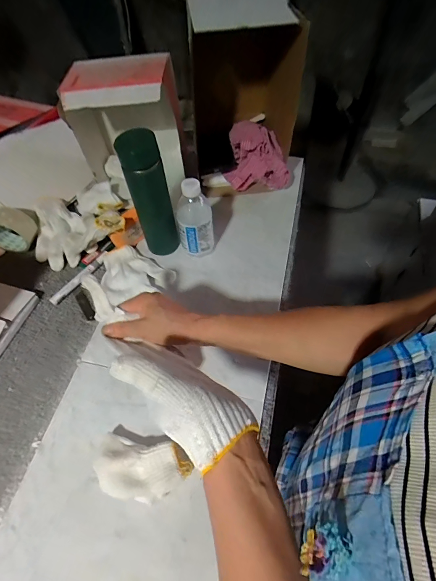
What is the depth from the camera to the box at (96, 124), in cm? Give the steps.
Opposite edges: (170, 57), (171, 200)
Actual span parallel to the image plane: about 29.4 cm
Apparent span = sqrt((171 - 170)^2 + (200 - 57)^2) = 143 px
Focal length: about 330 px
Distance from the camera = focal length * actual span / apparent span = 330 * 29.4 / 143 = 67.8 cm
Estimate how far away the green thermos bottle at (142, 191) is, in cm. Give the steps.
Opposite edges: (129, 129), (171, 253)
Actual span parallel to the image plane: about 22.8 cm
Apparent span = sqrt((171 - 129)^2 + (253 - 129)^2) = 131 px
Distance from the camera = focal length * actual span / apparent span = 330 * 22.8 / 131 = 57.4 cm
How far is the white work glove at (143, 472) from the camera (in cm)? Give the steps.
Opposite edges: (93, 466), (193, 466)
Actual span parallel to the image plane: about 13.2 cm
Apparent span = 193 - 93 = 100 px
Distance from the camera = focal length * actual span / apparent span = 330 * 13.2 / 100 = 43.6 cm
